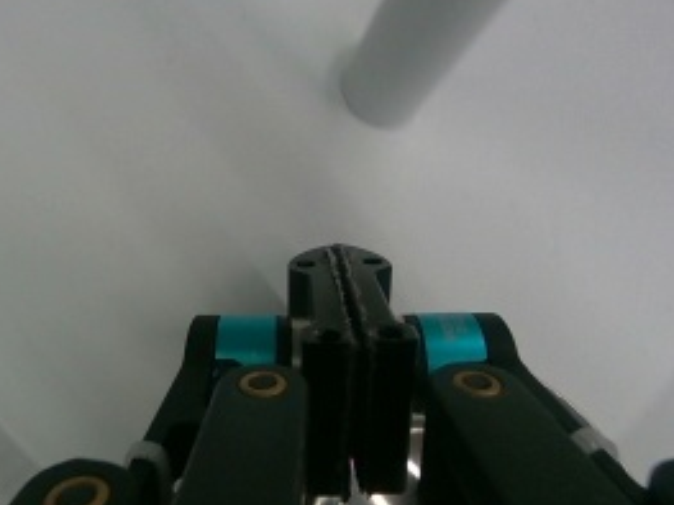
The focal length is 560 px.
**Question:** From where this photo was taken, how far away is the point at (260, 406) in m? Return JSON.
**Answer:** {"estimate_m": 0.059}

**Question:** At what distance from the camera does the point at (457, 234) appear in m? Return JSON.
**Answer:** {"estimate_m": 0.125}

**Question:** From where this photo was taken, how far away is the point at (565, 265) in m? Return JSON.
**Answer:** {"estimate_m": 0.130}

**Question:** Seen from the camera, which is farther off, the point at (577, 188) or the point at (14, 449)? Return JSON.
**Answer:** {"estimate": "point at (577, 188)"}

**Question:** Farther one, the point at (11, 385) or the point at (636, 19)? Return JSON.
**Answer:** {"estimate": "point at (636, 19)"}

